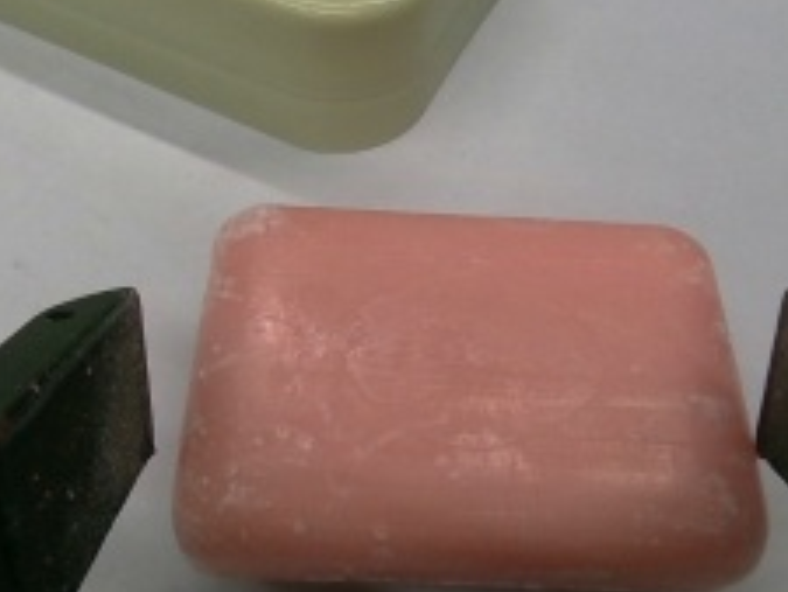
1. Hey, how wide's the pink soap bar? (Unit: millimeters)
43 millimeters
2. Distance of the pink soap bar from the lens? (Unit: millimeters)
83 millimeters
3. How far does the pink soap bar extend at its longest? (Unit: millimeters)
62 millimeters
